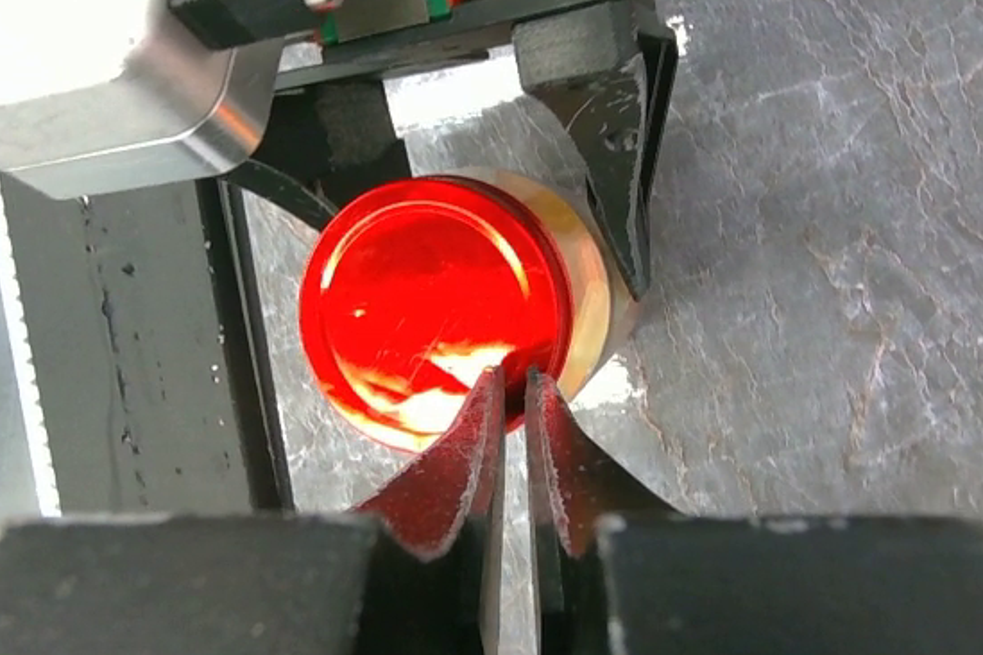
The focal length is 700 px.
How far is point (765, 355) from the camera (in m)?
0.262
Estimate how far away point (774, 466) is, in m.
0.264
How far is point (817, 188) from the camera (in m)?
0.253
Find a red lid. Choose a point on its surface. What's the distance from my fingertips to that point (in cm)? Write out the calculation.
Where the fingertips would meet: at (516, 395), depth ≈ 14.9 cm
Red lid: at (434, 281), depth ≈ 15.5 cm
Forward = object depth - fingertip depth = 15.5 - 14.9 = 0.6 cm
Right of the fingertips ≈ -1.8 cm
Down from the fingertips ≈ -2.4 cm
Total distance = √(forward² + right² + down²) = √(0.6² + (-1.8)² + (-2.4)²) = 3.1 cm
